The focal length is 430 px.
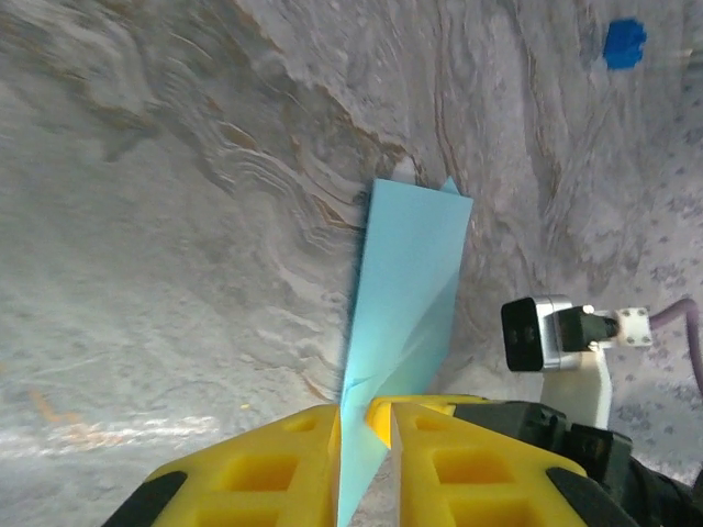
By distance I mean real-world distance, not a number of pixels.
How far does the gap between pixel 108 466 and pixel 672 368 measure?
2.478 feet

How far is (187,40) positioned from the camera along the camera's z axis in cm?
13.2

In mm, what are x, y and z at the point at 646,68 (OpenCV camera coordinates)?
(336, -227, 494)

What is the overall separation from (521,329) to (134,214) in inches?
8.04

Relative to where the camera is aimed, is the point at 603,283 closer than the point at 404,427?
No

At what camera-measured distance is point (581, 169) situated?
0.40 m

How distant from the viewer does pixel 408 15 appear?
0.20 meters

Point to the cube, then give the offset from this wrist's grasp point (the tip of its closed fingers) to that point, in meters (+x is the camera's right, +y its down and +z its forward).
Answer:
(623,44), offset (0.235, -0.230, 0.285)

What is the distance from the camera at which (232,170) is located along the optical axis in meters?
0.15

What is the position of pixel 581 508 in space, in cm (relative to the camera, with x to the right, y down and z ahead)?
(2.8, 3.1, 5.4)

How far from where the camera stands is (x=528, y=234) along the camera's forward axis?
0.34 metres

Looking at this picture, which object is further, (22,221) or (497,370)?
(497,370)

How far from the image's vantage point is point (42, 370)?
119mm

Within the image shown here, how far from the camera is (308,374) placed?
19.4cm

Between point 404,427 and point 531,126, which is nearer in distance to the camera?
point 404,427

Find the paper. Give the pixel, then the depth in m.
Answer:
[412, 264], 0.233 m

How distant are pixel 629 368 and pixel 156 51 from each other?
0.77m

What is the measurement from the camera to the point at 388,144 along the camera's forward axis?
20.5cm
